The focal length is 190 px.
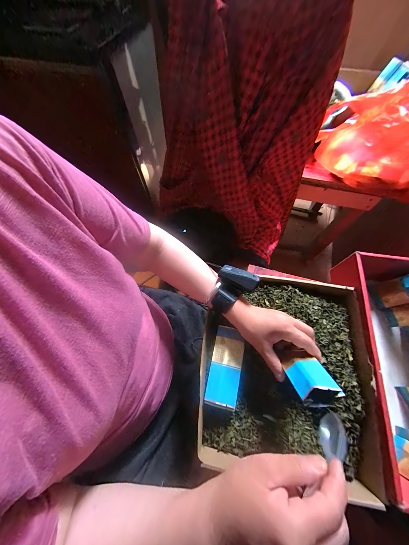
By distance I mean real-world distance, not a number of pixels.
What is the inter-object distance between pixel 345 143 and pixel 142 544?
99.7 cm

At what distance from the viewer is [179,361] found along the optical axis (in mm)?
475

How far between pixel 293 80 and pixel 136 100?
3.661 ft

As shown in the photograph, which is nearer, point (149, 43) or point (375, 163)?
point (375, 163)

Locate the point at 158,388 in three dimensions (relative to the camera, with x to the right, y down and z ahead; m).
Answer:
(-0.095, 0.238, 0.384)

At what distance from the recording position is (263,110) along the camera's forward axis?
1.493 ft

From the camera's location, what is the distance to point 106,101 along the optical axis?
774 mm

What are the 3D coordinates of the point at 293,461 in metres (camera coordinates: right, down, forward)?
(0.091, 0.193, 0.191)

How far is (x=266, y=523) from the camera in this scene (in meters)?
0.161

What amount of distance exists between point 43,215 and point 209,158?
50.4cm

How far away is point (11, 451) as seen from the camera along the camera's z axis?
0.479 ft

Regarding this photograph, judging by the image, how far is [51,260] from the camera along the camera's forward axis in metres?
0.187

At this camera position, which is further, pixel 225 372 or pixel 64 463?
pixel 225 372

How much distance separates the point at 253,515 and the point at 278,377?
0.536ft

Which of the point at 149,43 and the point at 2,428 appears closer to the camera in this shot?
the point at 2,428

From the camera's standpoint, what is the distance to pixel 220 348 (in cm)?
35.3

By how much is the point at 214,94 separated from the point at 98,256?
500 mm

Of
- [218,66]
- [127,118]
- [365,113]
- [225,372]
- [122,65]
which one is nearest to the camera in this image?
[225,372]

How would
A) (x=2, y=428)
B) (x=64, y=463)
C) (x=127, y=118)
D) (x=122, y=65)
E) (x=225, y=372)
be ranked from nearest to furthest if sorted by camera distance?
(x=2, y=428) → (x=64, y=463) → (x=225, y=372) → (x=127, y=118) → (x=122, y=65)

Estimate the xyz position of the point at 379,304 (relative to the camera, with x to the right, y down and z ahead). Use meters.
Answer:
(0.407, 0.074, 0.433)

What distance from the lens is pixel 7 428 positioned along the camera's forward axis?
5.82 inches

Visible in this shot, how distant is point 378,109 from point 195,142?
576 mm

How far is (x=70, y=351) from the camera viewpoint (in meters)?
0.200
